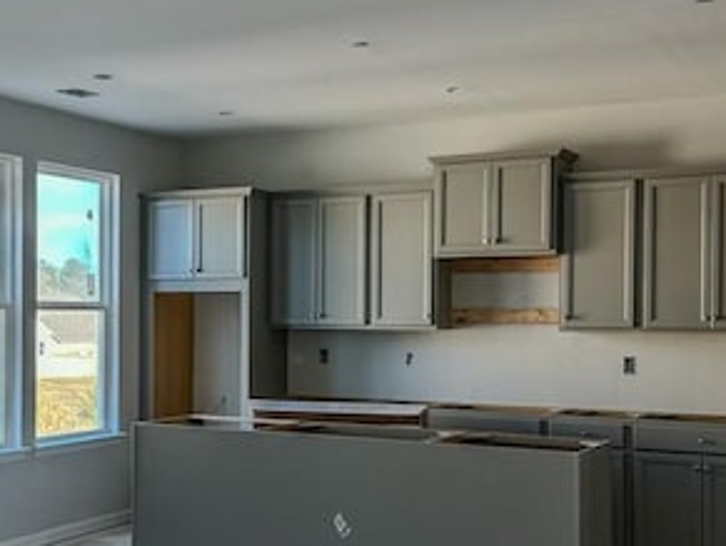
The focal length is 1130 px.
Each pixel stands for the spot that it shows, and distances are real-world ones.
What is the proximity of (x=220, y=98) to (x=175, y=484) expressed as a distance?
239 centimetres

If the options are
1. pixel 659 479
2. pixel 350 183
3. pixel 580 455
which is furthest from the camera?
pixel 350 183

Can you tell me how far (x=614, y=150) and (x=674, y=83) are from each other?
2.27 feet

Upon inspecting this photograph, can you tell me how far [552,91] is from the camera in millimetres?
6669

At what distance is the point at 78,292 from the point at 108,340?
16.7 inches

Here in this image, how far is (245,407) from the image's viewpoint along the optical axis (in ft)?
25.0

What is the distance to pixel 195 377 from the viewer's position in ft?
27.3

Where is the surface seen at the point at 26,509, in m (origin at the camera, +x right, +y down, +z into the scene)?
(-2.01, 1.42, 6.54)

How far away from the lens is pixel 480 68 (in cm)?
598

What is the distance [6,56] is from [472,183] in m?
2.95

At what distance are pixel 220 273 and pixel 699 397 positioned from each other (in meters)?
3.05

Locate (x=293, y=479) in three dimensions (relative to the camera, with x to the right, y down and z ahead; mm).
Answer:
(-331, 972, 5287)

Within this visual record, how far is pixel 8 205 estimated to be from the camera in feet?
21.5

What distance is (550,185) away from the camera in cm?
679

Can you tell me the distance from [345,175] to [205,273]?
1.18 meters

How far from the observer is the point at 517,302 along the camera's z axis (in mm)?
7287

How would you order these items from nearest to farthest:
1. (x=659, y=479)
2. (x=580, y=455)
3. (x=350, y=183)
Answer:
1. (x=580, y=455)
2. (x=659, y=479)
3. (x=350, y=183)

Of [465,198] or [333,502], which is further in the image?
[465,198]

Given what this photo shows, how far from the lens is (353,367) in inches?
307

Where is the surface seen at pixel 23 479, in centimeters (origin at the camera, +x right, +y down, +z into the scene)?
(-202, 124, 653)

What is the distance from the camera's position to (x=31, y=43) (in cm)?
516

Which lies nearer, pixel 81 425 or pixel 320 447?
pixel 320 447

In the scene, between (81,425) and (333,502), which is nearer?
(333,502)
